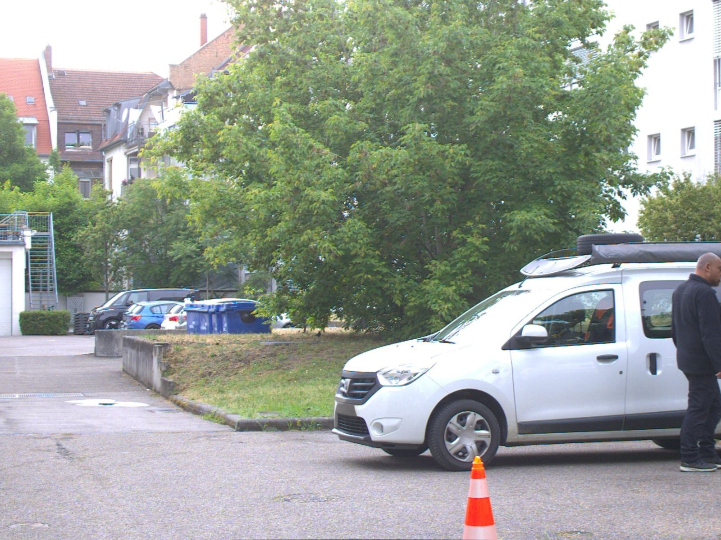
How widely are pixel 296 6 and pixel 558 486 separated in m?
15.7

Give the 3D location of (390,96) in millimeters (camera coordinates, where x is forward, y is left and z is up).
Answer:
(24256, -466, 2713)

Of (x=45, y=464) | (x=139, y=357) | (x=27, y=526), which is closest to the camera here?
(x=27, y=526)

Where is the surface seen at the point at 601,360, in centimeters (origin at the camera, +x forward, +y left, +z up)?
(1320, -206, -77)

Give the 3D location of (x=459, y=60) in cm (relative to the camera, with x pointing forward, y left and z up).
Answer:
(2328, -149, 315)

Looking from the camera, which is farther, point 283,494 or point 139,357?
point 139,357

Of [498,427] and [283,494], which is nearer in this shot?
[283,494]

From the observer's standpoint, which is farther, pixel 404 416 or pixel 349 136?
pixel 349 136

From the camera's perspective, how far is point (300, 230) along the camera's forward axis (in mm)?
23891

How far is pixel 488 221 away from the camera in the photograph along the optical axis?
24.3m

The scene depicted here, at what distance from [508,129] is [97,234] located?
55714 millimetres

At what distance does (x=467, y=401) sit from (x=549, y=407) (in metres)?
0.72

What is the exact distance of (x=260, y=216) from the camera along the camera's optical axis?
2563 cm

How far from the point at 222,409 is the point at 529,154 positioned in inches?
258

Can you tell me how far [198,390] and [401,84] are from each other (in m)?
5.72

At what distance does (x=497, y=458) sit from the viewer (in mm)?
12852

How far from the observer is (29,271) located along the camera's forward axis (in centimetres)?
6565

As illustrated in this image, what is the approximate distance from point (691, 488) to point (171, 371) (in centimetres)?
1432

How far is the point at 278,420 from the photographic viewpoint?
61.0 ft

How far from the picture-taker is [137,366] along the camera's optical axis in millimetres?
30436

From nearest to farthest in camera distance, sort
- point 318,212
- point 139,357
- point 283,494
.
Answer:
point 283,494, point 318,212, point 139,357

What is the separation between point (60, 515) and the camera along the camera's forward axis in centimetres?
1050

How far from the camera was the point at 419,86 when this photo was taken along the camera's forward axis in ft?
79.4
